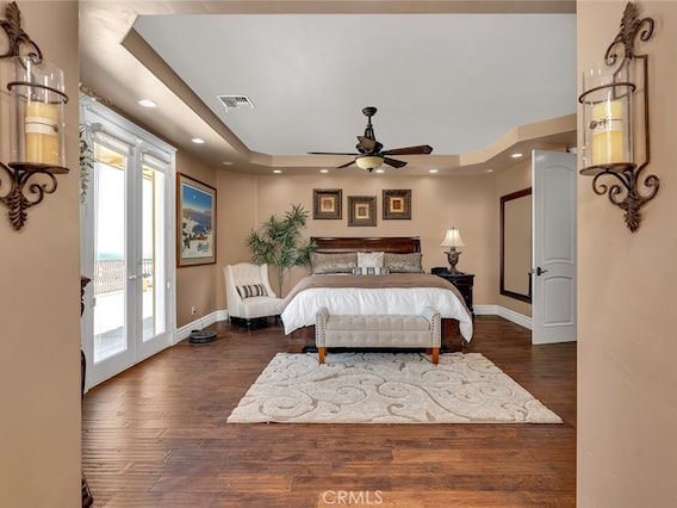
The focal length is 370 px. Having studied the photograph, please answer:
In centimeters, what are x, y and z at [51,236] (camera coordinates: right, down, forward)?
(-107, -6, 135)

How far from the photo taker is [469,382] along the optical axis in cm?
339

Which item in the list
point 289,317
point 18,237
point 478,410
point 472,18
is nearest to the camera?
point 18,237

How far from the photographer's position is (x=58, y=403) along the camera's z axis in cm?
140

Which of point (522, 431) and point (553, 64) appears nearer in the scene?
point (522, 431)

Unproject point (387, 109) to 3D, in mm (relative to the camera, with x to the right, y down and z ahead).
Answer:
(536, -1574, 3977)

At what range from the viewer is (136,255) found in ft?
13.2

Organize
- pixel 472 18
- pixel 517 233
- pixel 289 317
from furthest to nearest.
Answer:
pixel 517 233
pixel 289 317
pixel 472 18

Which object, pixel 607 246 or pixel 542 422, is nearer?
pixel 607 246

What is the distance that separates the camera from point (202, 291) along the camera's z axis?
5.81 meters

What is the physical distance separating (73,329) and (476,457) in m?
2.26

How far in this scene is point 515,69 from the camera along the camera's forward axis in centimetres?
310

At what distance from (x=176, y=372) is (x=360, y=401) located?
78.1 inches

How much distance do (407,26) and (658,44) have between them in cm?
173

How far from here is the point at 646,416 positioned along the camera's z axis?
1.15m

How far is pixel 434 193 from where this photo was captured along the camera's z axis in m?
6.93

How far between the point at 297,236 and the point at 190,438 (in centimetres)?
461

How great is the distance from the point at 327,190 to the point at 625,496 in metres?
6.11

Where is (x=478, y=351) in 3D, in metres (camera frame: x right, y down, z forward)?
(1.70, 1.18, 4.46)

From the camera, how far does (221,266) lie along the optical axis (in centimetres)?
647

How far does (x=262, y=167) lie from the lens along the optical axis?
20.5ft

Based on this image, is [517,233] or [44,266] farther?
[517,233]

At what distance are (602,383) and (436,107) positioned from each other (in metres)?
3.35
